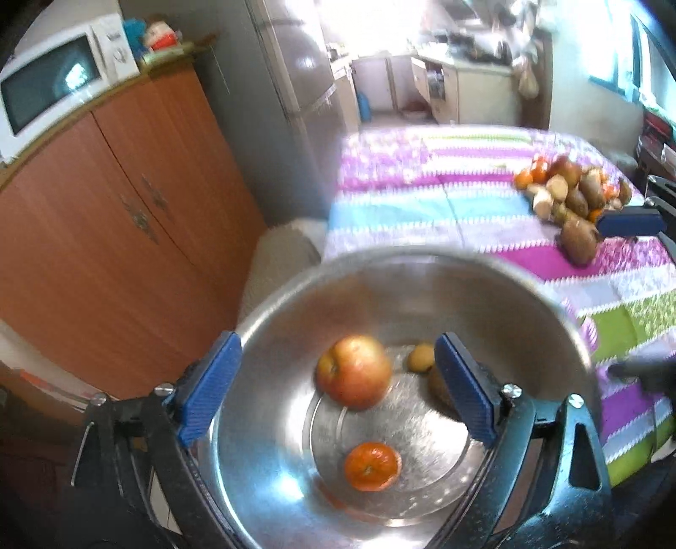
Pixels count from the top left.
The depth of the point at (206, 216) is 64.2 cm.
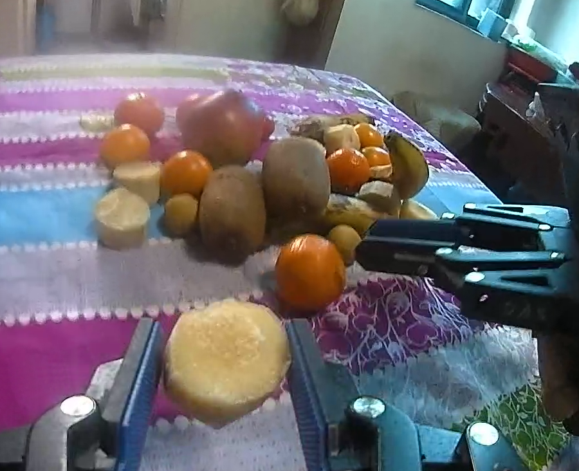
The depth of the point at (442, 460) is 7.0 cm.
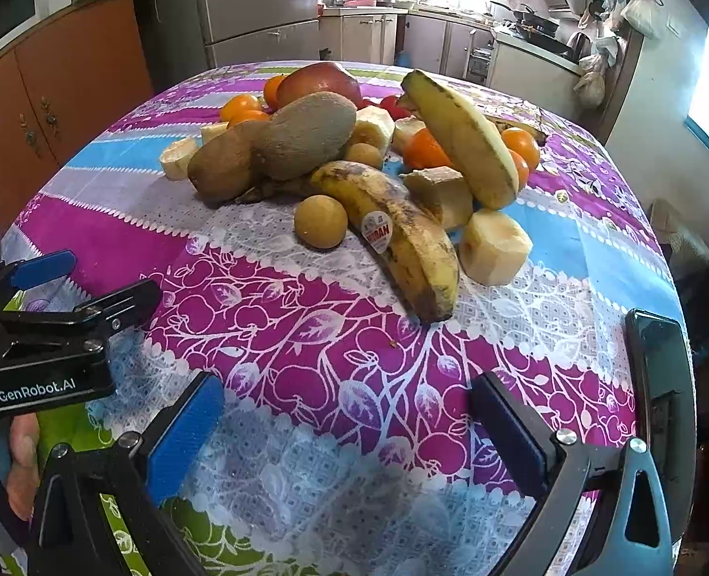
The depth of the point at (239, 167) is 15.6 cm.
